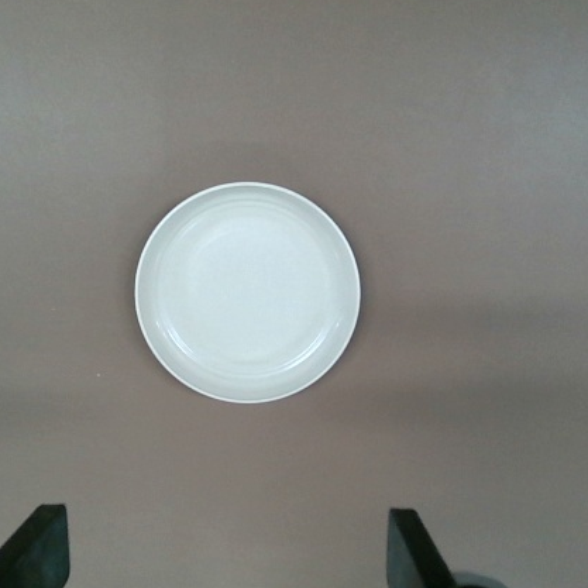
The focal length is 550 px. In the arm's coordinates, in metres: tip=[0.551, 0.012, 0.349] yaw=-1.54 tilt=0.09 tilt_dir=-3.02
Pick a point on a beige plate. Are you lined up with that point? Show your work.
Beige plate: at (246, 291)
Going straight down, the gripper lands at: (249, 310)
Gap right in the image ≈ -0.002 m
Gap up in the image ≈ 0.018 m
Image right, in the arm's axes = (cos(yaw), sin(yaw)) = (cos(-1.54), sin(-1.54)) = (0.031, -1.000)
Image up, in the arm's axes = (-sin(yaw), cos(yaw)) = (1.000, 0.031)
Move = gap right * image right + gap up * image up = -0.002 * (0.031, -1.000) + 0.018 * (1.000, 0.031) = (0.018, 0.003) m
Goal = tip + move = (0.551, 0.012) + (0.018, 0.003) = (0.569, 0.015) m
Distance to move = sqrt(0.018^2 + 0.003^2) = 0.018 m
Lined up (within 0.02 m)? 0.018 < 0.02, so yes
